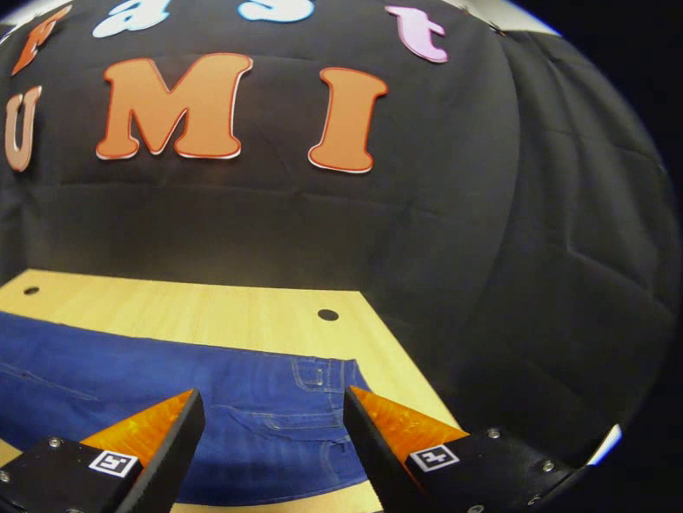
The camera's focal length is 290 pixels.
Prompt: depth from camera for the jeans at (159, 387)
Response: approximately 31.4 cm

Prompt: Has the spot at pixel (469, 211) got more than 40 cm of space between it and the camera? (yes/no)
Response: yes

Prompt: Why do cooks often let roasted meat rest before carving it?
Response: Resting helps the meat hold on to its juices, so less runs out when it is cut.

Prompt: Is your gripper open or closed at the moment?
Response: My gripper is open, with a gap between its two fingers.

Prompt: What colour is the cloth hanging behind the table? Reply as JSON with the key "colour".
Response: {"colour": "black"}

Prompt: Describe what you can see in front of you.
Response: A piece of denim clothing lies on a pale wooden table, with the two fingers of my gripper reaching towards it. Behind the table hangs a dark cloth backdrop with large colourful letters on it.

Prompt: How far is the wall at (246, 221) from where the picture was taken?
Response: approximately 64.0 cm

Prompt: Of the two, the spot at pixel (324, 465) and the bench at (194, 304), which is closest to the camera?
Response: the spot at pixel (324, 465)

